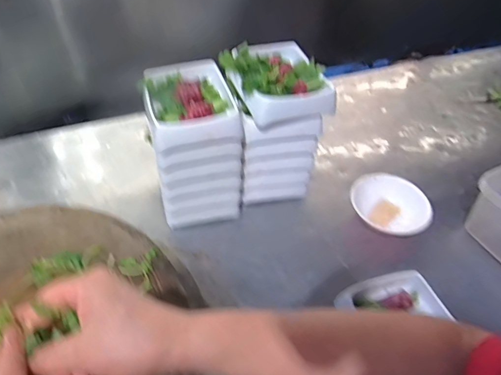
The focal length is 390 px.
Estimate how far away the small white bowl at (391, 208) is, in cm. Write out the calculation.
Endpoints: (349, 191), (432, 218)
Real size ≈ 15.2 cm
Size in pixels = √((432 - 349)² + (218 - 191)²) = 87 px
Depth = focal length × real size / size in pixels = 390 × 15.2 / 87 = 68.1 cm
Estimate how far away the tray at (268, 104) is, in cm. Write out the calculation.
Endpoints: (242, 101), (332, 83)
Real size ≈ 14.6 cm
Size in pixels = √((332 - 242)² + (101 - 83)²) = 92 px
Depth = focal length × real size / size in pixels = 390 × 14.6 / 92 = 61.9 cm
